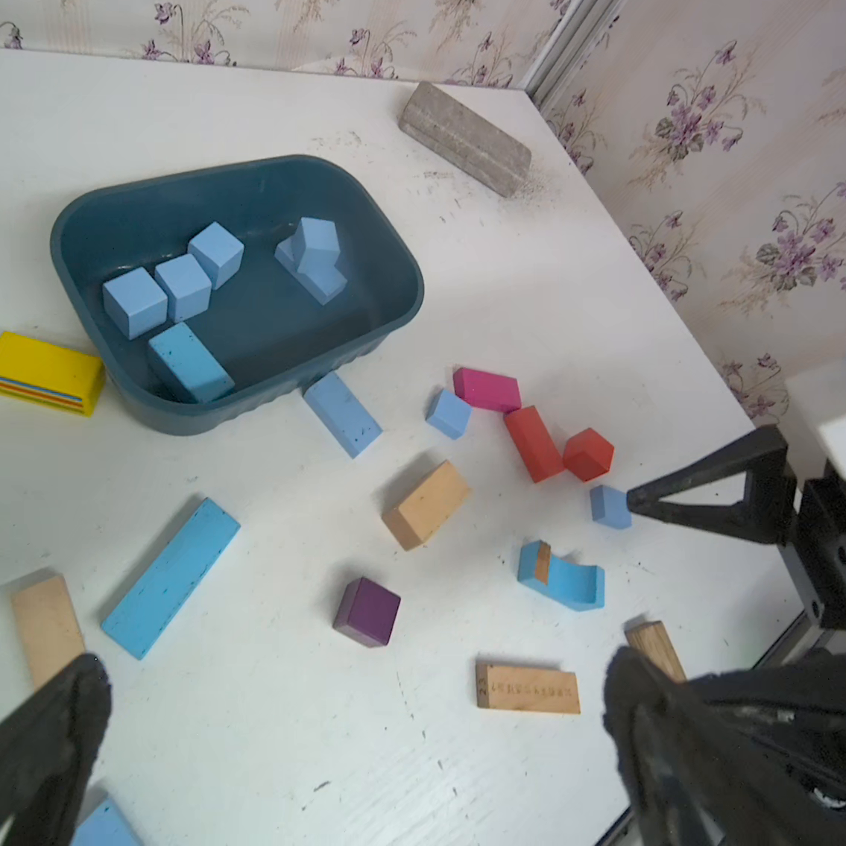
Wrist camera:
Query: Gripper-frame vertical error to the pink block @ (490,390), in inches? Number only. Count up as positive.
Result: -4.5
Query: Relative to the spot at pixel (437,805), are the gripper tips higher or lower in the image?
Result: higher
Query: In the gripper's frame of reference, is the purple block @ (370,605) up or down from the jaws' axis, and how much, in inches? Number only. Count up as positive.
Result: -6.5
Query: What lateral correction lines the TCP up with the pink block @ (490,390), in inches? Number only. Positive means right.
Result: 4.6
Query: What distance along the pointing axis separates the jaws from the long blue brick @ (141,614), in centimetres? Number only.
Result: 13.5
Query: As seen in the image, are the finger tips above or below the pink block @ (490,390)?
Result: below
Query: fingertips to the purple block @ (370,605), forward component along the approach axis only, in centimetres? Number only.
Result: 16.1
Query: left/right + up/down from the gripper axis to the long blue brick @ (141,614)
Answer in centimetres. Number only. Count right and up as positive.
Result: (-12.1, -14.2)
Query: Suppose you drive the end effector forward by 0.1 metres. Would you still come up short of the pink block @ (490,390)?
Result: yes
